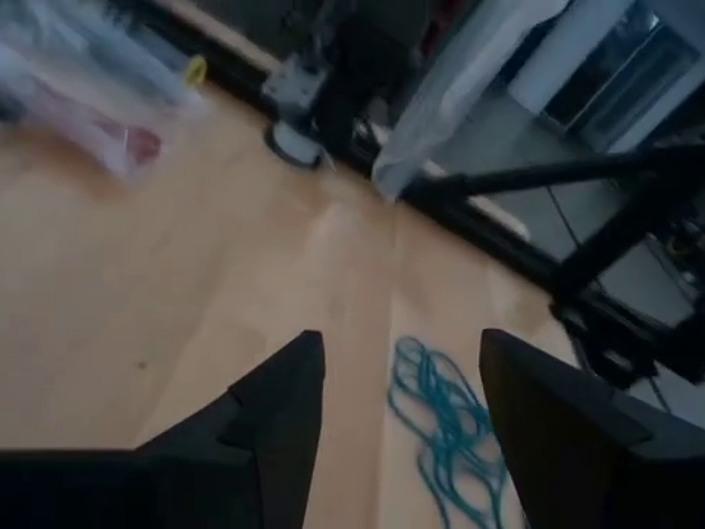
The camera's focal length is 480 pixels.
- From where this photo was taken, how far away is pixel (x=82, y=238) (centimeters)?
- Approximately 27.3 cm
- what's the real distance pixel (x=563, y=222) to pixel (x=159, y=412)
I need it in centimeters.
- Approximately 418.0 cm
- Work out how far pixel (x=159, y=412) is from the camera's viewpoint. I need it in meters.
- Approximately 0.226 m
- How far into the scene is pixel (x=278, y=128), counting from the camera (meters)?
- Approximately 0.489 m
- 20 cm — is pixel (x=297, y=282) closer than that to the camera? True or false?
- False
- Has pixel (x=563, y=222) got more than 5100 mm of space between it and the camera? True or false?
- False
